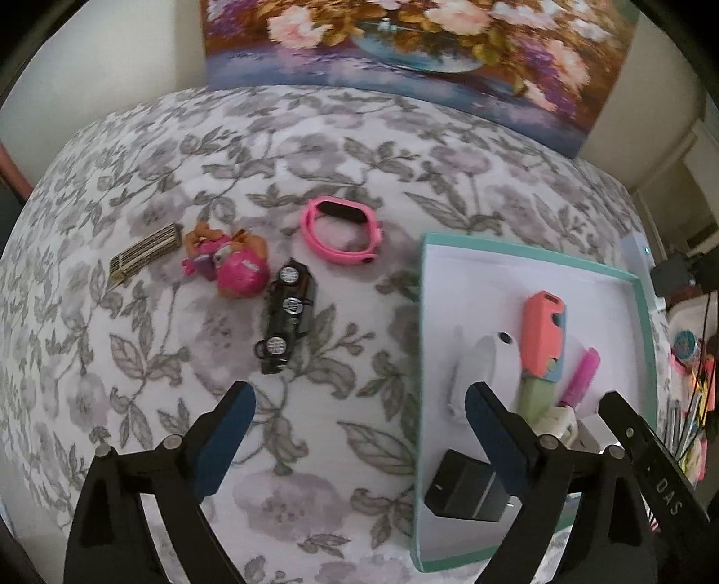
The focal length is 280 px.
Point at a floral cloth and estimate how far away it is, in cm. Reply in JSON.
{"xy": [313, 502], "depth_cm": 14.8}
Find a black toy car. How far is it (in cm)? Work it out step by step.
Pixel: (290, 301)
Opposite edges: (274, 373), (300, 262)
Apparent size = sqrt((300 - 274)^2 + (373 - 262)^2) = 114 px
Actual size ≈ 6.9 cm
Distance = focal length * actual size / apparent size = 280 * 6.9 / 114 = 16.9 cm
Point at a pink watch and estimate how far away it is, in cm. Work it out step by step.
Pixel: (353, 211)
Opposite edges: (300, 221), (380, 241)
Apparent size = sqrt((380 - 300)^2 + (241 - 221)^2) = 82 px
Actual size ≈ 6.2 cm
Distance = focal length * actual size / apparent size = 280 * 6.2 / 82 = 21.2 cm
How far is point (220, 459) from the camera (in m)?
0.074
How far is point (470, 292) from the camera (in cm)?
19.8
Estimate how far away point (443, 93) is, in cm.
27.4
